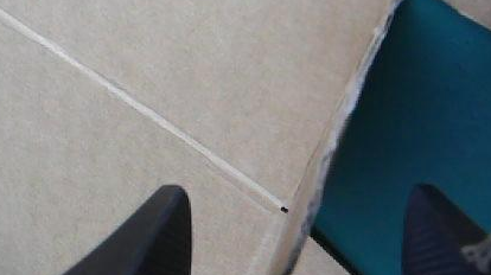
How far does the box seen at 146,6 sit to either side of the jaws? Measure in centimeters.
Answer:
5.0 centimetres left
Along the gripper's pointing direction, would the box seen at 146,6 lie beyond a 5 centimetres advance? Reply YES or NO.
Answer:
YES
In the robot's wrist image, does the tool tip move up or down to aim at the box seen at 146,6?
Answer:
up
